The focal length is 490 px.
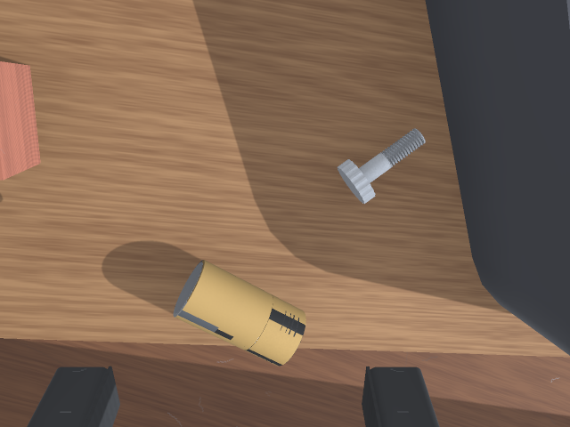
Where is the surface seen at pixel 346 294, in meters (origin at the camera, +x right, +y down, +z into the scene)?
(0.029, 0.038, 0.227)

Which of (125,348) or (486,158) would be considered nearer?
(486,158)

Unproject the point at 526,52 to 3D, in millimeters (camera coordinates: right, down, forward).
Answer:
(74, -49, 149)

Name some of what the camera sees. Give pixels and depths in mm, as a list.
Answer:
- battery (240, 314): 194 mm
- bolt (378, 165): 200 mm

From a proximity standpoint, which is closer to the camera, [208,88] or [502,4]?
[502,4]

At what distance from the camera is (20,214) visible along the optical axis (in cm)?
19.6

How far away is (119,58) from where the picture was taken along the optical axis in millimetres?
187

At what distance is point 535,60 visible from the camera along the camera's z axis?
0.481ft

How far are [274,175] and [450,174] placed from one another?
0.080 metres

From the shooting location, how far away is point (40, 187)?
0.194 metres

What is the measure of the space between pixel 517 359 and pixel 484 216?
94mm

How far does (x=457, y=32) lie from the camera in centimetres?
18.4

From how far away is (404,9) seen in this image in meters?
0.200

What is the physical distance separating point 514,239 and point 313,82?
101 mm

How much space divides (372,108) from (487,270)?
0.091 meters

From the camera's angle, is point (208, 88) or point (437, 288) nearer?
point (208, 88)

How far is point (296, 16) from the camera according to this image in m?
0.194

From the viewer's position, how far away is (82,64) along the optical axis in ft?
0.610
